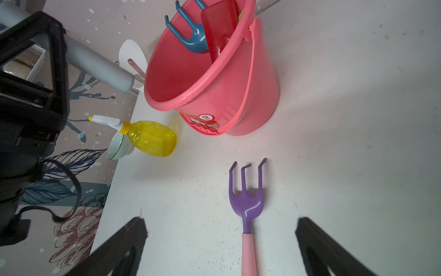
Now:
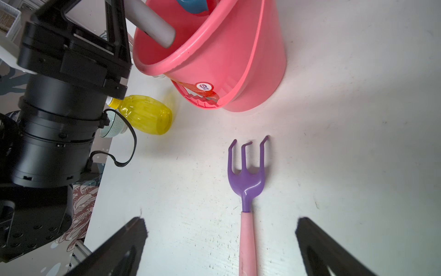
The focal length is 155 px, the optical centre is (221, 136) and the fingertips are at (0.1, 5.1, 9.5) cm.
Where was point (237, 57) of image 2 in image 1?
[234, 93]
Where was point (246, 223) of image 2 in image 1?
[248, 245]
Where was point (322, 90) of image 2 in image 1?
[312, 116]
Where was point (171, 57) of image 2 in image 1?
[179, 97]
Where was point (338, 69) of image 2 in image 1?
[326, 98]
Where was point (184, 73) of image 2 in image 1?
[189, 107]
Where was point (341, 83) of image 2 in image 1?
[329, 110]
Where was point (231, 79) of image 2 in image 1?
[230, 109]
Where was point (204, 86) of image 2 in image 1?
[206, 117]
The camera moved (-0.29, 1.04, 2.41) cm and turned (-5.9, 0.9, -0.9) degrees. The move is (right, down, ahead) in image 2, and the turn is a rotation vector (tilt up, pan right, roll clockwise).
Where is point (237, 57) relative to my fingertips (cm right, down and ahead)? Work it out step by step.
Match in image 1: (234, 93)
Lens distortion: small, but non-square pixels can throw off triangulation
Depth: about 18.0 cm
Right of the camera: about 1.9 cm
Down from the camera: about -8.5 cm
From the fingertips = (right, down, depth) - fingertips = (1.9, -8.5, 18.0) - (0.1, 5.1, 9.5) = (1.8, -13.6, 8.5) cm
Is that point where the fingertips would close? no
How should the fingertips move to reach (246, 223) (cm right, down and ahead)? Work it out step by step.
Match in image 1: (248, 245)
Lens distortion: small
Corrected for the turn = (248, 245) rotated by (5.9, -0.9, 0.9) degrees = (242, 223)
Disparity in x = 242 - 246 = -4 px, too small to triangulate
Depth: about 23.1 cm
Right of the camera: about 3.8 cm
Down from the camera: about 12.2 cm
From the fingertips = (right, down, depth) - fingertips = (3.8, 12.2, 23.1) - (0.1, 5.1, 9.5) = (3.7, 7.1, 13.6) cm
Is that point where the fingertips would close? no
